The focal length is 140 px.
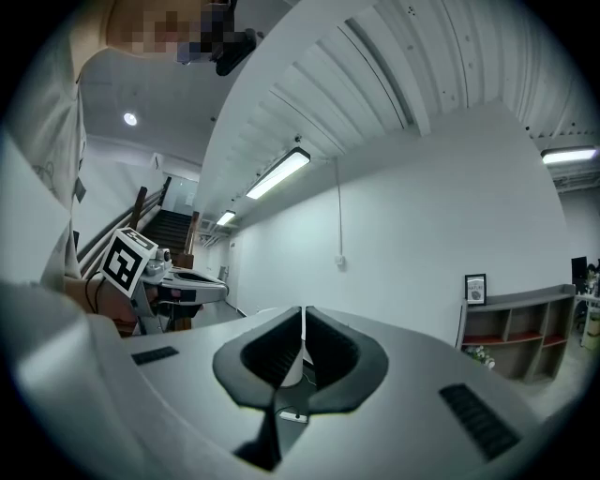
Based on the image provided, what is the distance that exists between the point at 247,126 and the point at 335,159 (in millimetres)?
1096

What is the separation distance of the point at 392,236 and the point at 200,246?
6.64 metres

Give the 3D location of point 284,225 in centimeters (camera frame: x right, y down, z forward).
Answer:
(-29.9, -22.0, 222.8)

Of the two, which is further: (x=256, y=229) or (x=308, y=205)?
(x=256, y=229)

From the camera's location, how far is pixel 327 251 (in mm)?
1523

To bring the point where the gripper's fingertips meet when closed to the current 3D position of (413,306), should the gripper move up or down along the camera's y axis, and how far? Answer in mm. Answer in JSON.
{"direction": "down", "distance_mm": 436}

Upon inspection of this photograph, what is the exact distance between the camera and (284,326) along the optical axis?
8.9cm

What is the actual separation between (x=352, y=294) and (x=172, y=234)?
497.1 centimetres

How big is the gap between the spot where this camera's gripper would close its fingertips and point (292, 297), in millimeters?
1861

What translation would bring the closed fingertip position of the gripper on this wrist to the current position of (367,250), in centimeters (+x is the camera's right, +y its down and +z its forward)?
(57.1, 4.8, 109.5)

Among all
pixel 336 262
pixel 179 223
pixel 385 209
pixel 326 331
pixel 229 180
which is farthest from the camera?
pixel 179 223

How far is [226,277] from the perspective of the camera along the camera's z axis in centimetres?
418.5

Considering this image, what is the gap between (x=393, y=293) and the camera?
0.97 meters

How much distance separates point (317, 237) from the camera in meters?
1.67

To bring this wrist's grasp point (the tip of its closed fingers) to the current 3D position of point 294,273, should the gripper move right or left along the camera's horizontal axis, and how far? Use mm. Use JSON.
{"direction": "left", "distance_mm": 107}

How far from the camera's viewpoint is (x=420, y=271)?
0.86m

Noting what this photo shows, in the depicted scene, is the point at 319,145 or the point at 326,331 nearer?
the point at 326,331

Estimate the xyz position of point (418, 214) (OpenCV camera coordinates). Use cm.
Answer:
(89.2, -19.6, 92.2)

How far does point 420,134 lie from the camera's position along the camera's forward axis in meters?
0.92

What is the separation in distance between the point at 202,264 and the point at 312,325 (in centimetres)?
674.3

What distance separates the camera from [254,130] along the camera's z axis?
49.95 inches

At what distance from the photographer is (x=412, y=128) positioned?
97.7 cm

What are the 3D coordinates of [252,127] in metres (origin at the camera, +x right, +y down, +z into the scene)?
(-0.535, -1.176, 1.232)

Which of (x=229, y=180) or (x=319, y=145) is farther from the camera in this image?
(x=229, y=180)

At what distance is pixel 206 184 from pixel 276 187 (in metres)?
1.15

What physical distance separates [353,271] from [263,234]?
6.343 feet

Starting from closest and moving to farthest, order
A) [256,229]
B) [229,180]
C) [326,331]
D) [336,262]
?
[326,331]
[336,262]
[229,180]
[256,229]
